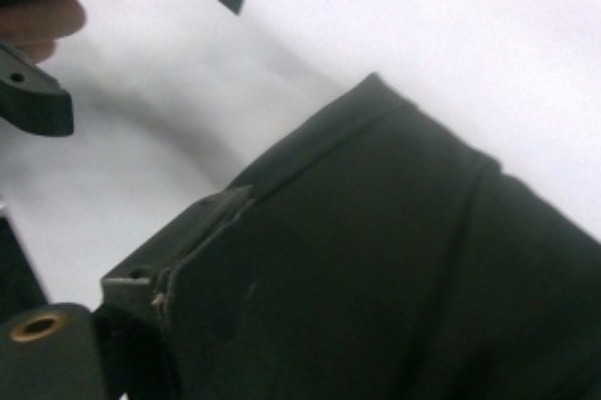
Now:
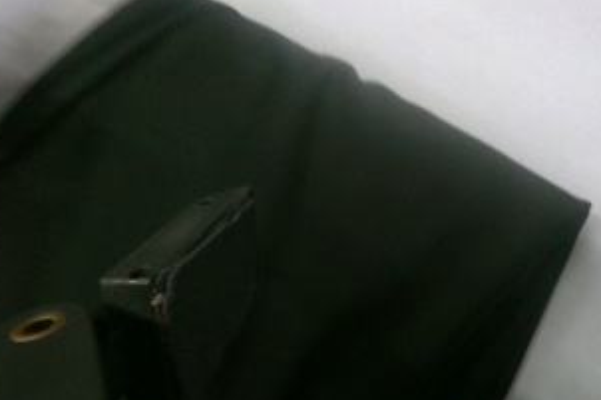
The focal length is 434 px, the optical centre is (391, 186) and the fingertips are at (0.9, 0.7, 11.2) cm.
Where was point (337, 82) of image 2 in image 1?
[491, 172]
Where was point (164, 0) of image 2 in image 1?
[365, 96]
